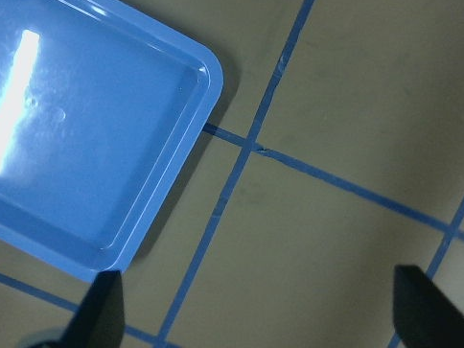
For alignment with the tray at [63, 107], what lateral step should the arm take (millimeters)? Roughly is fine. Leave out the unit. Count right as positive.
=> -177
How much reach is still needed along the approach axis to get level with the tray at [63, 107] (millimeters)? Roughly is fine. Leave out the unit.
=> 306
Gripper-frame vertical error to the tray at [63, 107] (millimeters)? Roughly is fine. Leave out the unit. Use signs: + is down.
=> -35
